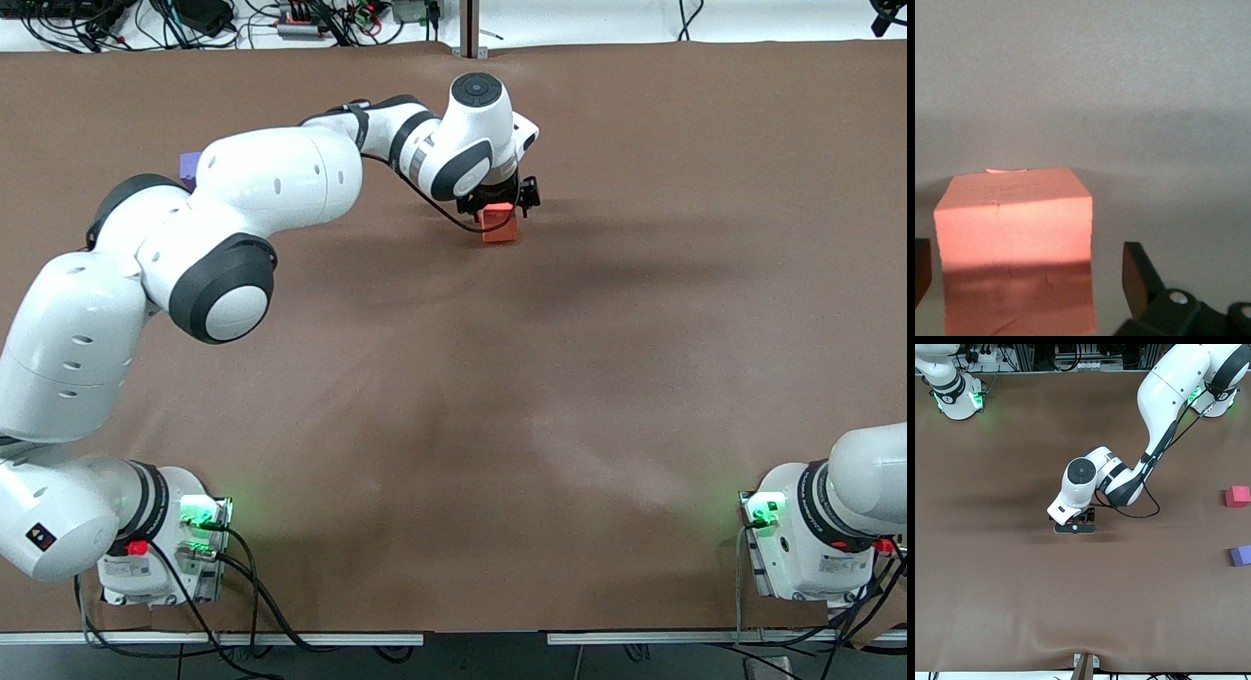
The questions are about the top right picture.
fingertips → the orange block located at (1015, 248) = 43 mm.
